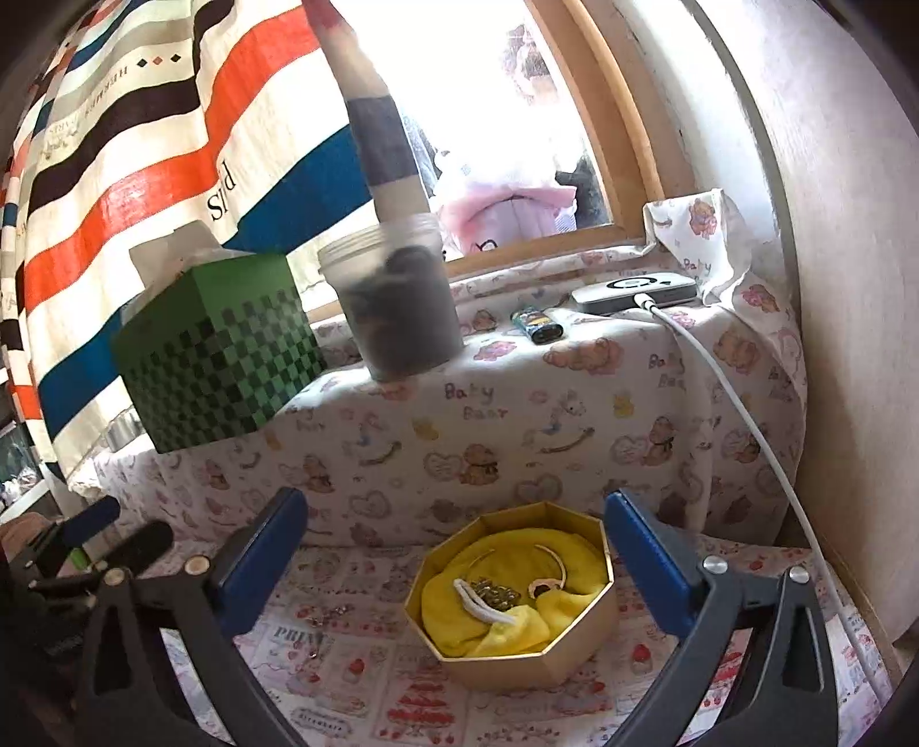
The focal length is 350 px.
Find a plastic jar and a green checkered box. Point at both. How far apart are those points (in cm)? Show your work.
Plastic jar: at (387, 276), depth ≈ 22.0 cm
Green checkered box: at (221, 349), depth ≈ 20.8 cm
Difference in the image plane ≈ 12.9 cm
Depth difference = 22.0 - 20.8 = 1.2 cm
Straight-line distance = sqrt(difference in the image plane^2 + depth difference^2) = sqrt(12.9^2 + 1.2^2) = 13.0 cm
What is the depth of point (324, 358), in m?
0.346
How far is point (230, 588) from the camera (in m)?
0.056
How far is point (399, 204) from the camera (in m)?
0.215
